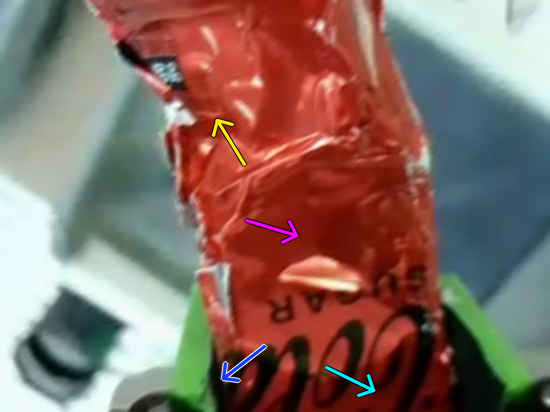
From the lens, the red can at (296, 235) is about 11.2 centimeters away.
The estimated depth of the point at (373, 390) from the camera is 11.9 centimeters.
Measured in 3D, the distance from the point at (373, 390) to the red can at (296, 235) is 3.0 centimeters.
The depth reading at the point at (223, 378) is 12.1 centimeters.
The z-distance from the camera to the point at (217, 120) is 10.9 centimeters.
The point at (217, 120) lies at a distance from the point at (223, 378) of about 4.3 centimeters.
